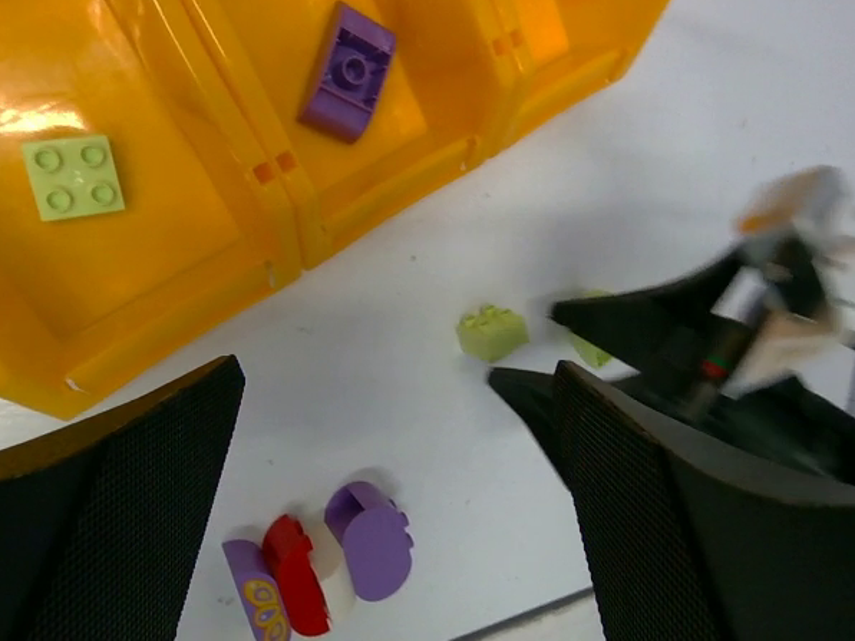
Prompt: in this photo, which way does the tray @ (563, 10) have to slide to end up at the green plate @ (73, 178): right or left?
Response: left

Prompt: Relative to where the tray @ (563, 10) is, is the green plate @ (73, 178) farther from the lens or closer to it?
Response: closer

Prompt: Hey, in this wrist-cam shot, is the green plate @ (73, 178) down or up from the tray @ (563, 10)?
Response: down

